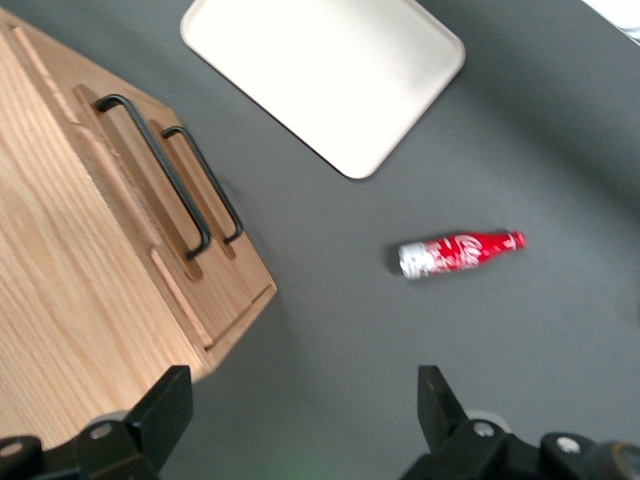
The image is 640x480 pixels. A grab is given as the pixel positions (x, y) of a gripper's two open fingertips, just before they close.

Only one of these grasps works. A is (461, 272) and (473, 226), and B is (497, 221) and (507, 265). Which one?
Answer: A

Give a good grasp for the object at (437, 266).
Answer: [[456, 228], [463, 270]]

